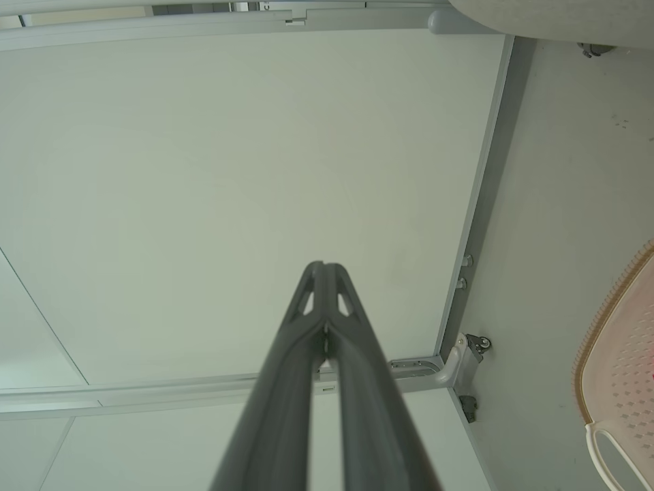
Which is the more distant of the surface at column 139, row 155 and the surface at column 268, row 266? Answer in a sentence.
Out of the surface at column 139, row 155 and the surface at column 268, row 266, the one further from the camera is the surface at column 268, row 266.
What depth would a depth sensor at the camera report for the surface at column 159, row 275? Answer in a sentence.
The distance from the camera to the surface at column 159, row 275 is 86.9 cm.
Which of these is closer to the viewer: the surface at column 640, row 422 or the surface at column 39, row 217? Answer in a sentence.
Between the surface at column 39, row 217 and the surface at column 640, row 422, the nearer to the camera turns out to be the surface at column 640, row 422.
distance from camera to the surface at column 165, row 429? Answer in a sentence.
The surface at column 165, row 429 appears at a camera distance of 96.6 cm.
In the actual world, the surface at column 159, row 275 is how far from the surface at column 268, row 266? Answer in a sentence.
Measured in 3D, the distance from the surface at column 159, row 275 to the surface at column 268, row 266 is 28.8 cm.
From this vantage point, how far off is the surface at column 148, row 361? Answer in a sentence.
The camera is separated from the surface at column 148, row 361 by 103.3 cm.
